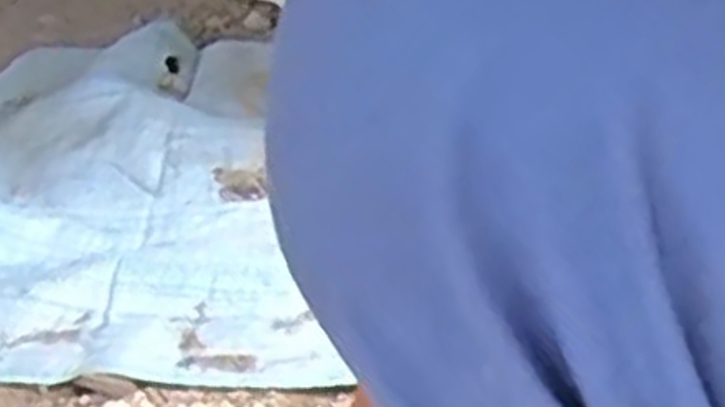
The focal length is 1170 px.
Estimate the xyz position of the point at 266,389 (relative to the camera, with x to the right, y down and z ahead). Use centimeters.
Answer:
(-6.7, 12.9, 80.8)

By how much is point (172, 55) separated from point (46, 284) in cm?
45.4

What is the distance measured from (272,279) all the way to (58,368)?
0.180 metres

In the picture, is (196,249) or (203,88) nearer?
(196,249)

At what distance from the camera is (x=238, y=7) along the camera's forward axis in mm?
1432

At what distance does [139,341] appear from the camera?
0.843 metres

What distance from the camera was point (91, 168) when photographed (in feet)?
3.451

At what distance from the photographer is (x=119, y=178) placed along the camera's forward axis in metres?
1.037

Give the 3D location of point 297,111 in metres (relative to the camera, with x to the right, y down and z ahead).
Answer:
(-0.012, -0.017, 0.216)

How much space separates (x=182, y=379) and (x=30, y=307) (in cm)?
14.2

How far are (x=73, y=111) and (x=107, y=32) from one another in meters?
0.313

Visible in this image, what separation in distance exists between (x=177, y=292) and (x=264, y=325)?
3.06 inches

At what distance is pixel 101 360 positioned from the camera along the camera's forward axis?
0.822m

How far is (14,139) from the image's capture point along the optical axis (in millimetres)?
1090

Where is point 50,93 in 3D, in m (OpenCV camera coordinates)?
(-0.322, -0.114, 1.182)

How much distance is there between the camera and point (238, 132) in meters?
1.094

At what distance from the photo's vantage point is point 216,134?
1.093 metres

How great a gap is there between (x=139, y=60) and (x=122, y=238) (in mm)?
346

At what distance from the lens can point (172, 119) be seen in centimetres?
112.0
